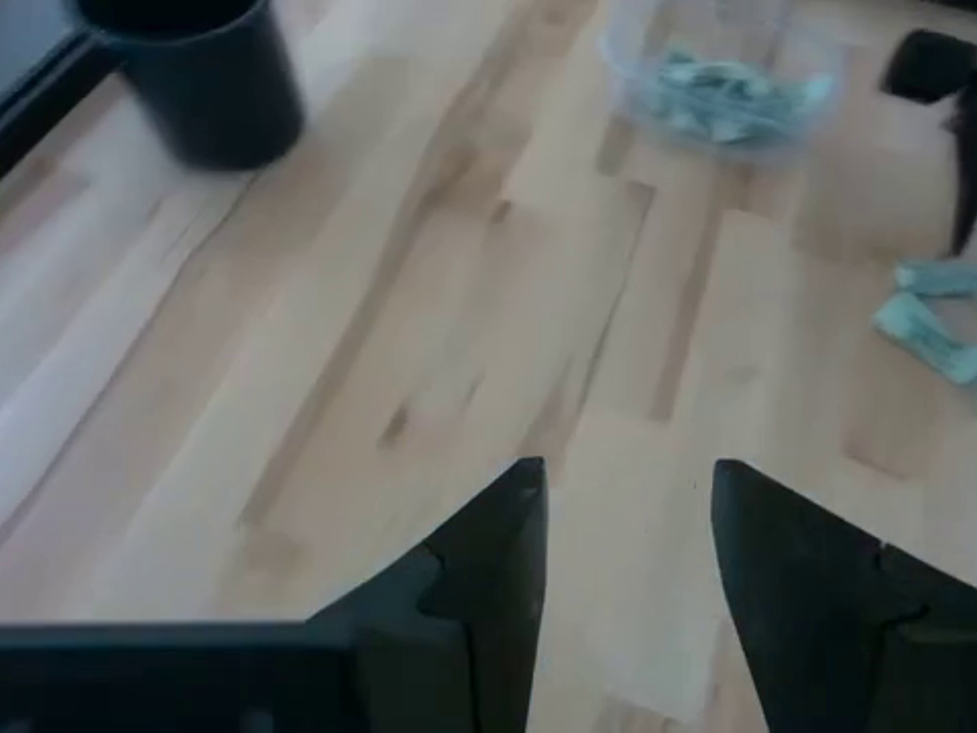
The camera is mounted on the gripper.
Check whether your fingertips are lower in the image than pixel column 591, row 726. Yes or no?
no
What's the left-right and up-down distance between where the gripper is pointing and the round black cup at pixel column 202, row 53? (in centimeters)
left by 19.5, up by 9.4
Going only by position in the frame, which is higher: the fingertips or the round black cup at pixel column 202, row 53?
the round black cup at pixel column 202, row 53
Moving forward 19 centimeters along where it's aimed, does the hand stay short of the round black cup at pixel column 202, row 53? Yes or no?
yes
